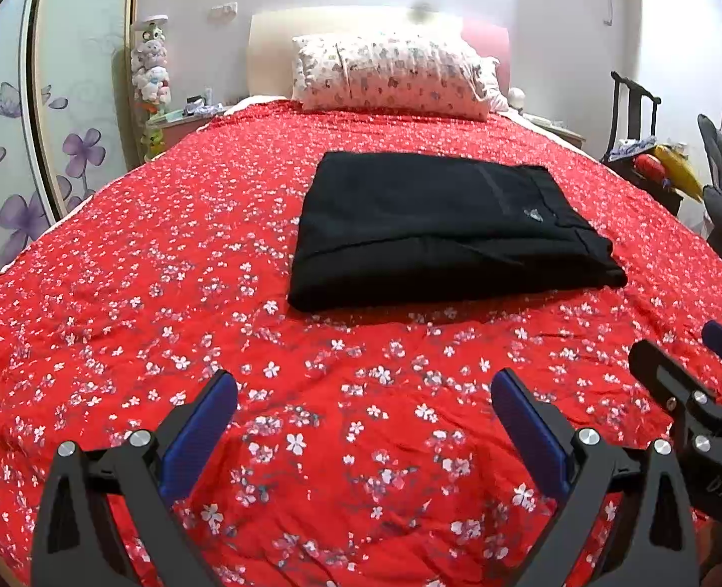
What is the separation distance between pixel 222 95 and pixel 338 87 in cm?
105.7

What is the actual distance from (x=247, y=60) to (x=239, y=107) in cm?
49.4

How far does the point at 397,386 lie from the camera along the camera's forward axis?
6.09 inches

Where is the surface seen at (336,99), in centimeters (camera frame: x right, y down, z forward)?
(-8.6, -67.1, 91.8)

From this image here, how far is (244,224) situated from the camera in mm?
317

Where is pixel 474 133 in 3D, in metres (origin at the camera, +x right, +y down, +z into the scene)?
(0.329, -0.461, 0.765)

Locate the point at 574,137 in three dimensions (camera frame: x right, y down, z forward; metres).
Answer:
(1.257, -0.916, 1.324)

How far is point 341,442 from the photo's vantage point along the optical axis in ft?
0.40

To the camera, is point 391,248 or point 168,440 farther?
point 391,248

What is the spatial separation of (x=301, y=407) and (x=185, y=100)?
2.08 metres

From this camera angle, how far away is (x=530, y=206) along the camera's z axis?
28.8 cm

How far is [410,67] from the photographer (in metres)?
0.84

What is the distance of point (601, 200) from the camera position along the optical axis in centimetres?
43.9

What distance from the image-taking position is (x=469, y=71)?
0.84 metres

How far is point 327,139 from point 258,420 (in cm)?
66.4

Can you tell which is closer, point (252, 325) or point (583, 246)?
point (252, 325)

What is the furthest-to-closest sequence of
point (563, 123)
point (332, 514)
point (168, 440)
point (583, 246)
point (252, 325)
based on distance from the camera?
point (563, 123) > point (583, 246) > point (252, 325) > point (332, 514) > point (168, 440)

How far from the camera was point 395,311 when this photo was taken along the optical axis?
0.693ft

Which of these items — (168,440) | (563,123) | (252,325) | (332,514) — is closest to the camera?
(168,440)

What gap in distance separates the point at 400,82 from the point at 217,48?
1.29 meters

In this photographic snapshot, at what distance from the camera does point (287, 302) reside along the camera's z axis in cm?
20.6

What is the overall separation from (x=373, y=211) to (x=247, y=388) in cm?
17.5

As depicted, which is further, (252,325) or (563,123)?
(563,123)
